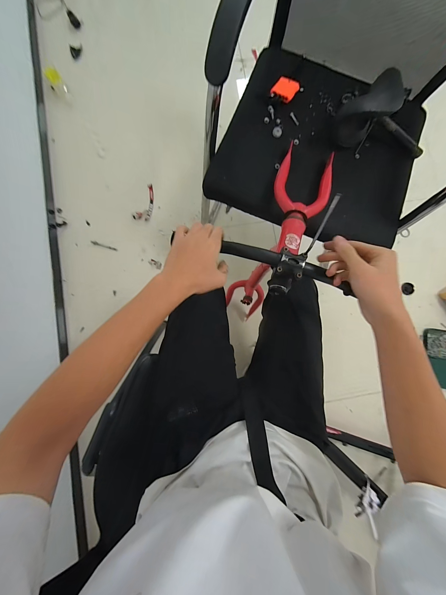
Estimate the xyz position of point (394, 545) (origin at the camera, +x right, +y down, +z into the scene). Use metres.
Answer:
(0.155, 0.224, 0.208)

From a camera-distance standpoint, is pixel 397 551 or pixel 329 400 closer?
pixel 397 551

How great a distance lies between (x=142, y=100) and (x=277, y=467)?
4.451ft

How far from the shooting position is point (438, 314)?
3.231 ft

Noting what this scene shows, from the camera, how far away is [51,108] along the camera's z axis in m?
0.996

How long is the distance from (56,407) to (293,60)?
2.854ft

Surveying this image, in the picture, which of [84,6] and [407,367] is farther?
[84,6]

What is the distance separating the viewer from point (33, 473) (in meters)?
0.204

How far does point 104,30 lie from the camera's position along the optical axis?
3.501 feet

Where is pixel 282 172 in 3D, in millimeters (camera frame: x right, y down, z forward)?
(134, -278, 514)

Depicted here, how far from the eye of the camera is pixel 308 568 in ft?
0.702

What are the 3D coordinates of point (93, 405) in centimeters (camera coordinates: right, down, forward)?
(-14.6, 12.2, 26.0)

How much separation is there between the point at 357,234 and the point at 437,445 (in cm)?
43.6

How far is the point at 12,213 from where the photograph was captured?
2.508 ft

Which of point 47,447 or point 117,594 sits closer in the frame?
point 117,594

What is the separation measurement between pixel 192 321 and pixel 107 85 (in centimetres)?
120.5

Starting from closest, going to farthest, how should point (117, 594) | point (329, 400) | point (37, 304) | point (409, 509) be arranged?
point (117, 594) → point (409, 509) → point (37, 304) → point (329, 400)

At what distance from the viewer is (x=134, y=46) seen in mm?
1032

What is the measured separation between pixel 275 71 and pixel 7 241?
903 mm

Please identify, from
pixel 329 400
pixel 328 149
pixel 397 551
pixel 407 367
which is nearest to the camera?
pixel 397 551

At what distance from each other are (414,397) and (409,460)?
0.072 metres

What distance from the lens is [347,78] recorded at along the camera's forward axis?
0.584 m

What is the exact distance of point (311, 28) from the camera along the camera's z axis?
578 mm
